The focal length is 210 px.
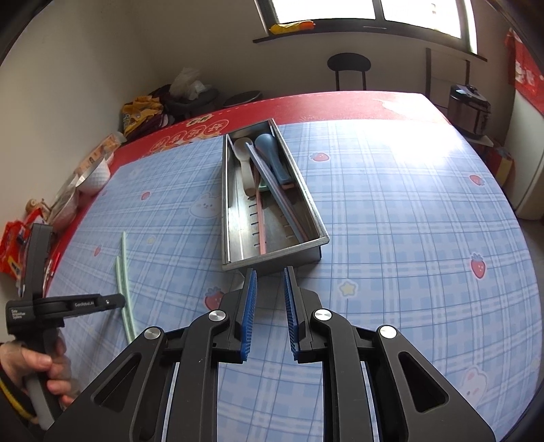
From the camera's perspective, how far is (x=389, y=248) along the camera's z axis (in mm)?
190

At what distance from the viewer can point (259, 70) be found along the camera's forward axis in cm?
100.8

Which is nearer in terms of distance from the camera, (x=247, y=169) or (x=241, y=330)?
(x=241, y=330)

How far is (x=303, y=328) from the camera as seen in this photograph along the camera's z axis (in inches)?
2.85

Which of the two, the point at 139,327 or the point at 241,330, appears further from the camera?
the point at 139,327

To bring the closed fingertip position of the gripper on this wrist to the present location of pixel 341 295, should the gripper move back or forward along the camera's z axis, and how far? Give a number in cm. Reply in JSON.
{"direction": "forward", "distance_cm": 4.7}

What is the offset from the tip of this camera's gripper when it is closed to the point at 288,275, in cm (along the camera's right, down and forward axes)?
(1.0, -1.1, -2.2)

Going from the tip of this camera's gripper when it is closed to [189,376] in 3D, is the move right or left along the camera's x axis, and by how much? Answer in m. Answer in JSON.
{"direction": "left", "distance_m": 0.024}

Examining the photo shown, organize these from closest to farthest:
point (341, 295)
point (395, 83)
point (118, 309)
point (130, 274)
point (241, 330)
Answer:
point (241, 330) → point (341, 295) → point (118, 309) → point (130, 274) → point (395, 83)

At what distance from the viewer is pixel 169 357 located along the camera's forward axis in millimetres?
62

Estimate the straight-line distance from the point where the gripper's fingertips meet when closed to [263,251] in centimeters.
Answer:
9.7

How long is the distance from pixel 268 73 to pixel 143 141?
2.740 feet

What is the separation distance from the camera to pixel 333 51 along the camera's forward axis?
83.1 centimetres

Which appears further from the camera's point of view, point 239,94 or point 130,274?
point 239,94

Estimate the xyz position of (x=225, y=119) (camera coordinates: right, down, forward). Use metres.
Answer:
(-0.120, -0.299, 0.526)

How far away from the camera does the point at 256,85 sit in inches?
43.06

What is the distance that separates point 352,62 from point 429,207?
3.498 feet

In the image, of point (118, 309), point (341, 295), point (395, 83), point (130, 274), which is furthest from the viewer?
point (395, 83)

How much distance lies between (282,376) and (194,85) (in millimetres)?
1291

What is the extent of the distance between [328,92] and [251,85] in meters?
0.837

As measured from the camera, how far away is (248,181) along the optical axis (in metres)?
0.290

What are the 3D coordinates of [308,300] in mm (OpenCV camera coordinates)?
(18, 33, 89)

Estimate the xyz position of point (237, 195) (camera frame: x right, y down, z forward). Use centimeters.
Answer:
(-4.4, -4.3, 29.5)

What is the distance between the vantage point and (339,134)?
33.6cm

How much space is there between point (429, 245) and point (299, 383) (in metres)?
0.186

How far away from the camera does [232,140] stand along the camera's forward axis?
364 millimetres

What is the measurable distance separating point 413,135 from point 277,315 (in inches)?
14.71
